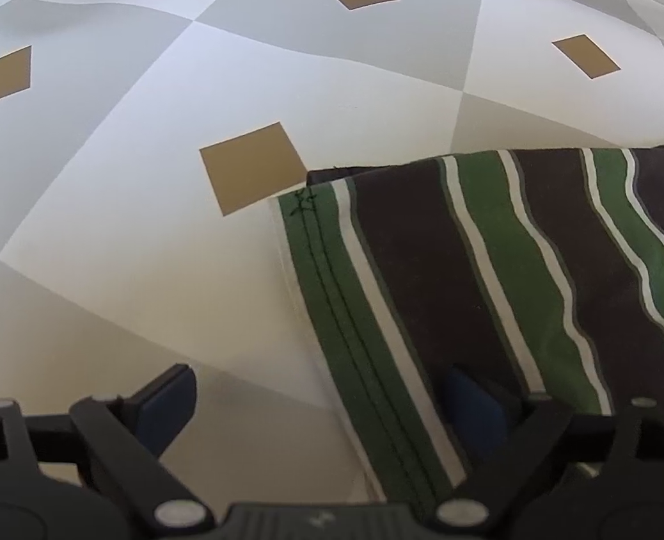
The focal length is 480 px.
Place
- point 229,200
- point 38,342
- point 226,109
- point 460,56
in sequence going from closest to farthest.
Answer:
point 38,342 < point 229,200 < point 226,109 < point 460,56

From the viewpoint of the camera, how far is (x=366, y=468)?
6.09 inches

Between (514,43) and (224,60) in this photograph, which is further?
(514,43)

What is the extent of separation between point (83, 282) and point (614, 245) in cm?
23.4

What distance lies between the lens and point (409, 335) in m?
0.169

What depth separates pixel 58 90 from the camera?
0.730ft

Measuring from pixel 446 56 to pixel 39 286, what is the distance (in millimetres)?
260

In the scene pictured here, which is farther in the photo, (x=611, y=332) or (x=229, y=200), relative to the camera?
(x=229, y=200)

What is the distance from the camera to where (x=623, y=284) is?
183 millimetres

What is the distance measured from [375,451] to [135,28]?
0.277 m

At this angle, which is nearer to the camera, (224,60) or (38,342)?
(38,342)

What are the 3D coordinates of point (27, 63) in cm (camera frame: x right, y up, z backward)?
(-18.6, 12.6, -22.8)

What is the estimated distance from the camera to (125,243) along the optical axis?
7.51 inches

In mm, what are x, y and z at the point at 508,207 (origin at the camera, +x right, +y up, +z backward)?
(76, 27, -195)

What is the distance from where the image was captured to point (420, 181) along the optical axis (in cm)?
19.5

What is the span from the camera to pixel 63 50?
238mm

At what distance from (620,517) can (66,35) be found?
34.3 centimetres

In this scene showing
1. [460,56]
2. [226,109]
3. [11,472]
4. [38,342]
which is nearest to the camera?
[11,472]

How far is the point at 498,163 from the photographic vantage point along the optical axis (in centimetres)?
20.1

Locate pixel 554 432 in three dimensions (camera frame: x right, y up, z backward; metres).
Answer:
(0.042, -0.031, -0.080)

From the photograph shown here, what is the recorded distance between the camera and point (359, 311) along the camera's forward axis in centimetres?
17.2

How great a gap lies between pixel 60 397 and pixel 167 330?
2.02 inches

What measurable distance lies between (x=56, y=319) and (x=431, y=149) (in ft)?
0.623
